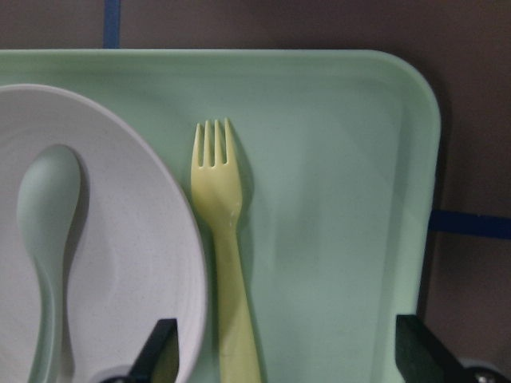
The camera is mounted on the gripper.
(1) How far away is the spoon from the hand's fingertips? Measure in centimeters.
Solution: 13.6 centimeters
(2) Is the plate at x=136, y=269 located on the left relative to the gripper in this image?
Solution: yep
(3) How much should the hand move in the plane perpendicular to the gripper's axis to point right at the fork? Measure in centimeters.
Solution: 3.2 centimeters to the left, then 5.3 centimeters up
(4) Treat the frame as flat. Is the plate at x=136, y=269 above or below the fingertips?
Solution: above
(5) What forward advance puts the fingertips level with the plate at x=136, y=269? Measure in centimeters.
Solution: 3.9 centimeters
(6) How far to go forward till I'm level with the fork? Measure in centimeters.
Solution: 2.9 centimeters
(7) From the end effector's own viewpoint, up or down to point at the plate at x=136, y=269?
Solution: up
